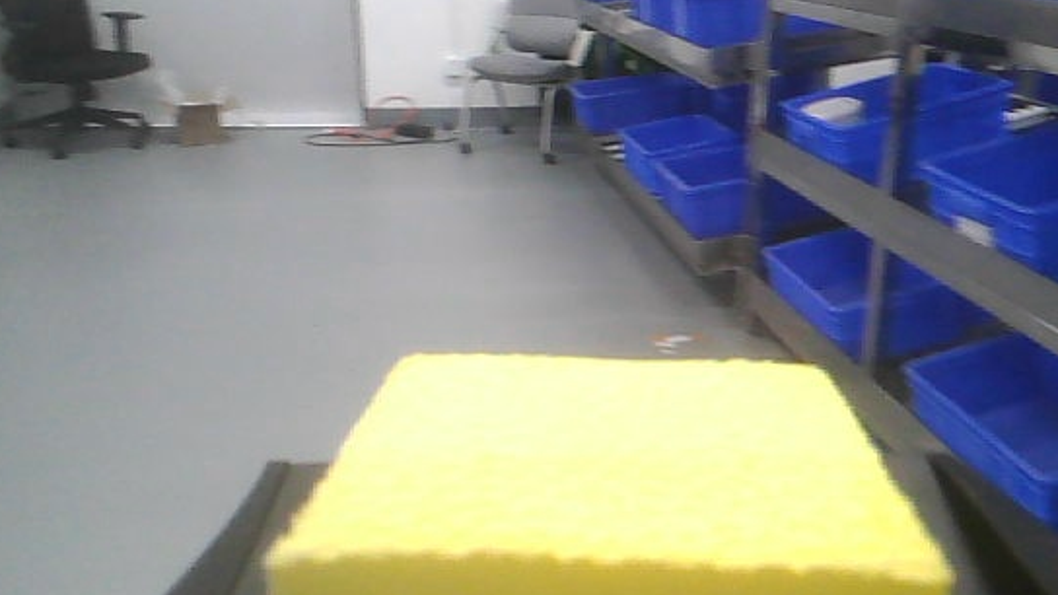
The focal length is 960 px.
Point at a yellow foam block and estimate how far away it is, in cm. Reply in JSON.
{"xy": [609, 549], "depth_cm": 7.0}
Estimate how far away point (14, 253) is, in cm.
319.1
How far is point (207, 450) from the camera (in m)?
2.031
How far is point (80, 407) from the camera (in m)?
2.208
